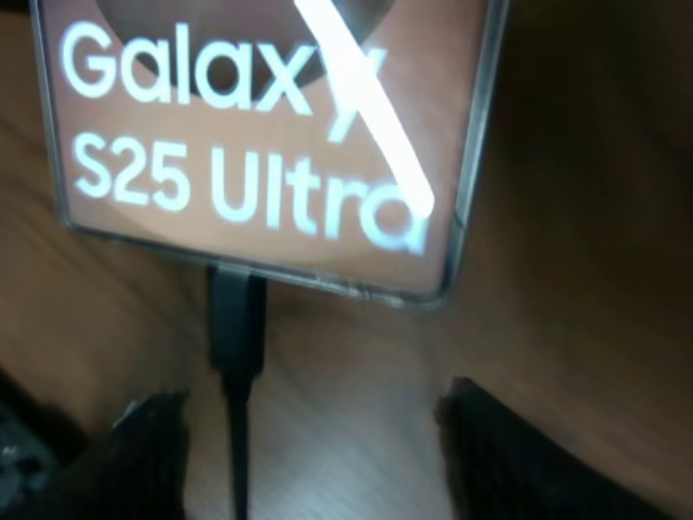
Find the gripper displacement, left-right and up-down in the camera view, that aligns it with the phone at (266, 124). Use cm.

left by 0.5 centimeters and up by 6.0 centimeters

